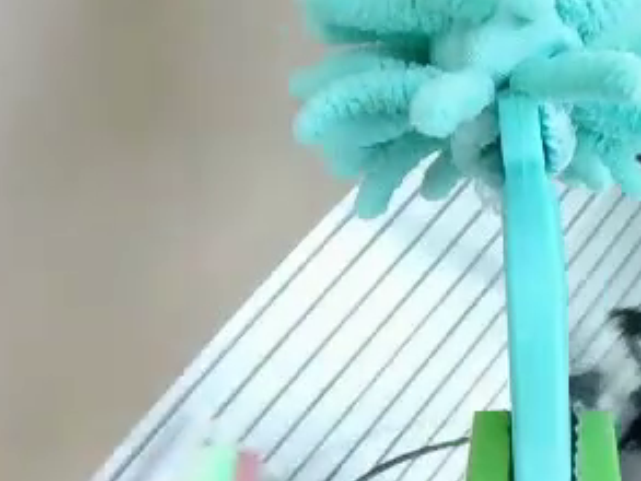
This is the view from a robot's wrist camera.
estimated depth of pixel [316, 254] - 61.9 cm
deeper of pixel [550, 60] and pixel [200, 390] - pixel [200, 390]
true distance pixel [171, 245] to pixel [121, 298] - 3.8 cm
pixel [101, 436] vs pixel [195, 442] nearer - pixel [101, 436]
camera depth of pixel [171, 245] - 41.5 cm
